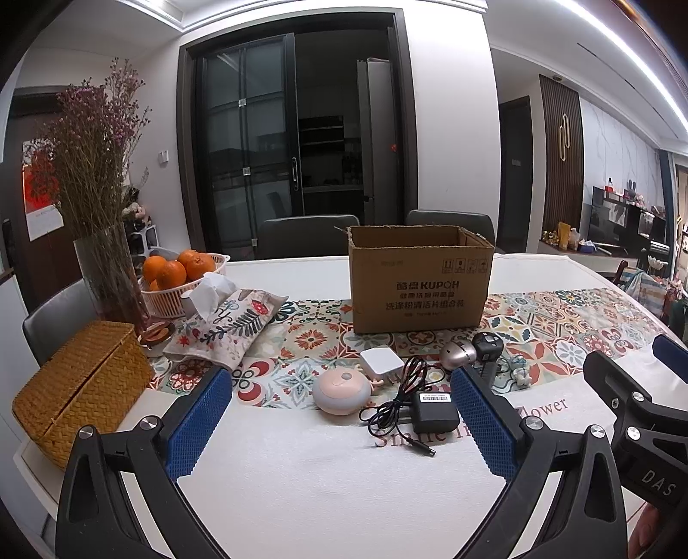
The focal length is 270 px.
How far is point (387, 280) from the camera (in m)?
0.38
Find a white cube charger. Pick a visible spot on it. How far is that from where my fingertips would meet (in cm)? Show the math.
Where the fingertips would meet: pixel (340, 361), depth: about 13.1 cm
White cube charger: pixel (381, 363), depth: about 33.6 cm
Ahead = object depth - fingertip depth = 33.6 - 13.1 = 20.5 cm
Right of the fingertips: about 5.3 cm
Down from the fingertips: about 5.9 cm
Distance = sqrt(ahead^2 + right^2 + down^2) = sqrt(20.5^2 + 5.3^2 + 5.9^2) = 22.0 cm
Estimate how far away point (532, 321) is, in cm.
42.0
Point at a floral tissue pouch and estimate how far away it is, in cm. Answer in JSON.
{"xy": [228, 327], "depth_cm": 37.0}
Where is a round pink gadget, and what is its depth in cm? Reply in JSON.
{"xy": [342, 391], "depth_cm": 28.5}
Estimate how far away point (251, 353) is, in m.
0.40
